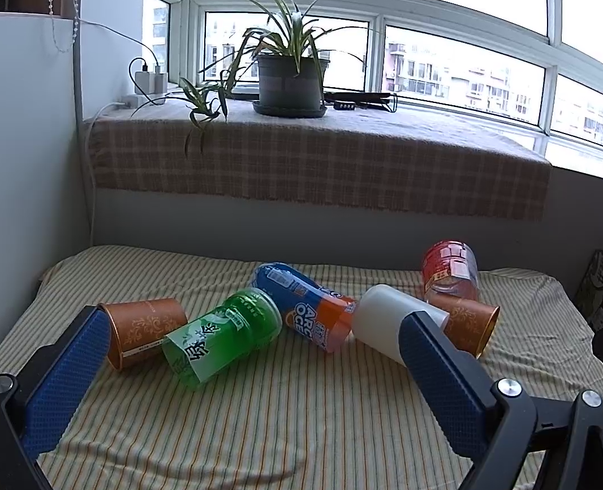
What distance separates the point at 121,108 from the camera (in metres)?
0.621

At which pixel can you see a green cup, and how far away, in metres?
(222, 345), 0.312 metres

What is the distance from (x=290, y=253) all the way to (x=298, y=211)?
0.270ft

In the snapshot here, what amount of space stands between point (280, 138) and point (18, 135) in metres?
0.416

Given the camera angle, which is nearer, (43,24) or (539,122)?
(43,24)

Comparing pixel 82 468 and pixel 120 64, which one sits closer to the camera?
pixel 82 468

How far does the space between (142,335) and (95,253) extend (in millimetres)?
277

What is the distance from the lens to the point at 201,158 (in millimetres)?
557

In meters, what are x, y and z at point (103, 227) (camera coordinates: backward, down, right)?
(-0.609, -0.029, -0.388)

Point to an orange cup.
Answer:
[144, 329]

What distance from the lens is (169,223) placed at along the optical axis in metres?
0.610

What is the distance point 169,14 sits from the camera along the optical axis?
971 mm

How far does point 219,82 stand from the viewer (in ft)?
1.736

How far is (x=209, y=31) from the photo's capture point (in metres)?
1.094

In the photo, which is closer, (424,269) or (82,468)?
(82,468)

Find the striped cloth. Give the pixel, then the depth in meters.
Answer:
(250,421), 0.292 meters

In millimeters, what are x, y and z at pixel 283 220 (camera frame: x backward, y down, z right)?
(-613, -42, -32)

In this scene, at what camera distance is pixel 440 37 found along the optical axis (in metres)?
1.129

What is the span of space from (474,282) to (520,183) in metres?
0.335

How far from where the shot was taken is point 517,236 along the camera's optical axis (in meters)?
0.652
